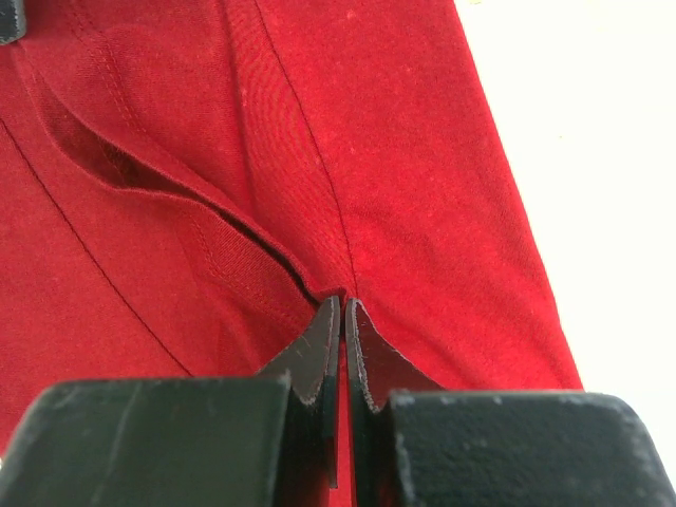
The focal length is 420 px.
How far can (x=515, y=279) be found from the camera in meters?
0.202

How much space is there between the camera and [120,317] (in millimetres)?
169

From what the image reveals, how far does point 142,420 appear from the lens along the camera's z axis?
0.032 metres

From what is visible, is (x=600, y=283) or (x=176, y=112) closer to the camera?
(x=176, y=112)

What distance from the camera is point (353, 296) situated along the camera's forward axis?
7.37 inches

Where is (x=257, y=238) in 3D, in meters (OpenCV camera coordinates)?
(-0.034, -0.008, 0.159)

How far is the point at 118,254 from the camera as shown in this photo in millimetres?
167

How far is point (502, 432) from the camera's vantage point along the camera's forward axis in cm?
3.2

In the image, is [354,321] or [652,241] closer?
[354,321]

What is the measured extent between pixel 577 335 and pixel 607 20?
16.4 centimetres

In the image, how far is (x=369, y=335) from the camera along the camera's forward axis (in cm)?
10.8

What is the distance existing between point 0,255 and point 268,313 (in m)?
0.105

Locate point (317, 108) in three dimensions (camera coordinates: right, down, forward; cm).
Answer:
(-1.3, -6.5, 17.8)

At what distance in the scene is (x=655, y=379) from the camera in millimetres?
246

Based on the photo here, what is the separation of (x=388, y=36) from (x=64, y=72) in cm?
12.8

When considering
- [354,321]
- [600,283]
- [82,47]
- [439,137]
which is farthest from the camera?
[600,283]

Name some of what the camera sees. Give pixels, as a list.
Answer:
- cloth [343,304]

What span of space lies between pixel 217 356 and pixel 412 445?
0.515ft
